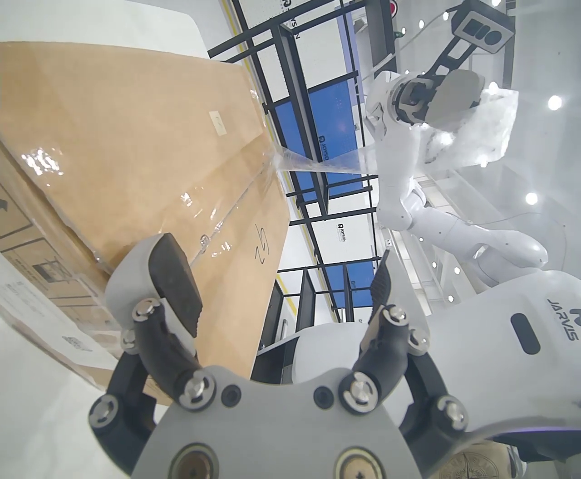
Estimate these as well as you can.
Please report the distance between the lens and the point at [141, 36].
approximately 31.9 centimetres

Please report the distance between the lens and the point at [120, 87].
approximately 10.0 centimetres

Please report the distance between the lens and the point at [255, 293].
approximately 22.2 centimetres

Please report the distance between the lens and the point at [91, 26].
approximately 23.8 centimetres

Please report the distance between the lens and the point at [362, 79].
approximately 245.3 centimetres

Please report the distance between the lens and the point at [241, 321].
approximately 18.8 centimetres

